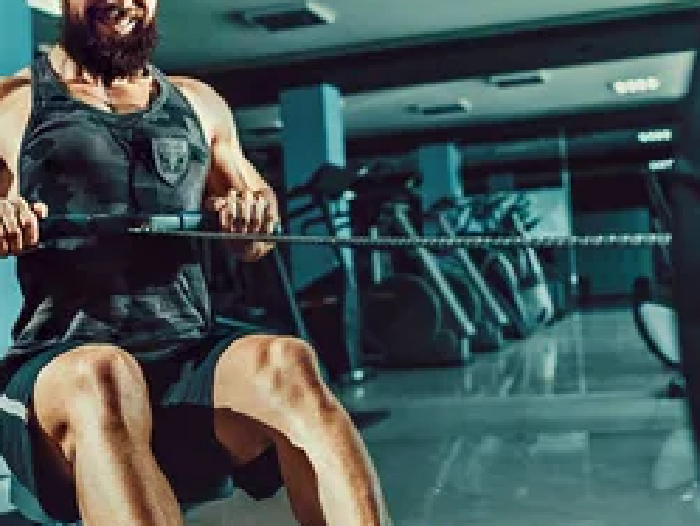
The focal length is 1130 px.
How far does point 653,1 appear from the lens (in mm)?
8625

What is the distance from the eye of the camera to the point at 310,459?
1.49m

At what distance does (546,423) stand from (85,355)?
3.81 meters

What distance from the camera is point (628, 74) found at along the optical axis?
38.6 ft

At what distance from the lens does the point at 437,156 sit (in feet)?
47.7

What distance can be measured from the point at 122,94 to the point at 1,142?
209mm

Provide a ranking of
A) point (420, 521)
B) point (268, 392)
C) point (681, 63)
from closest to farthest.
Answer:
point (268, 392) < point (420, 521) < point (681, 63)

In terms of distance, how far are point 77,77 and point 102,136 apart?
138 millimetres

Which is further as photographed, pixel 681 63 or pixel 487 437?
pixel 681 63

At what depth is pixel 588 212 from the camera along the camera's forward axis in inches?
750

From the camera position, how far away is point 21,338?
1.71m

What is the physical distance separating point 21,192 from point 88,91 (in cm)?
20

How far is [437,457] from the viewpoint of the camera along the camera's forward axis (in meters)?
4.33

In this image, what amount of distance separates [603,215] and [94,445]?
18378 millimetres

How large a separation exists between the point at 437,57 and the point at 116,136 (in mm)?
7908

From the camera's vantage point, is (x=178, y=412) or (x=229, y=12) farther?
(x=229, y=12)

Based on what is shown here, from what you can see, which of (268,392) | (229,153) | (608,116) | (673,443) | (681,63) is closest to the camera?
(268,392)

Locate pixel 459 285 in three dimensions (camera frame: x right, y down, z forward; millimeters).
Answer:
(935, 189, 9708)

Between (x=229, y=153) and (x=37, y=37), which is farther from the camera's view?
(x=37, y=37)

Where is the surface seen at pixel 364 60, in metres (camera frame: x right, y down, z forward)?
(0.12, -1.72, 9.50)

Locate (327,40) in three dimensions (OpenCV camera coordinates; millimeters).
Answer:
(-185, -1800, 9079)

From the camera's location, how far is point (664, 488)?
3437 millimetres

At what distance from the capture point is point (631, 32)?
8972mm
